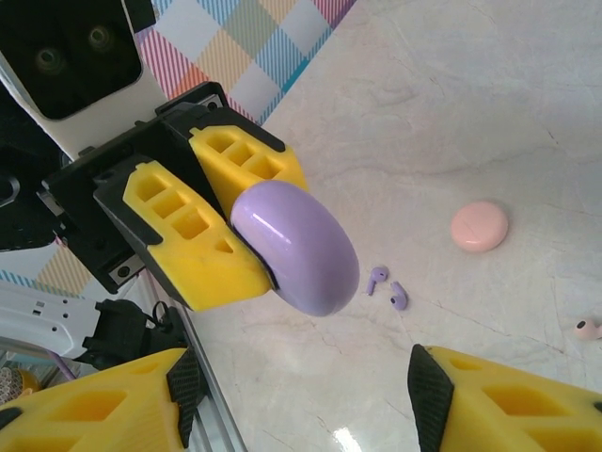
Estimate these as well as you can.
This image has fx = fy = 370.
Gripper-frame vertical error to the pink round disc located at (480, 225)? down 7.3 cm
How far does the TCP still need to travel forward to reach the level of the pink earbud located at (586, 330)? 12.9 cm
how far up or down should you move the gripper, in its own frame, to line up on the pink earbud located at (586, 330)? down 10.3 cm
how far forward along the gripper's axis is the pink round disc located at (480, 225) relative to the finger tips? 23.3 cm
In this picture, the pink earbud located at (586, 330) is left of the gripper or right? right
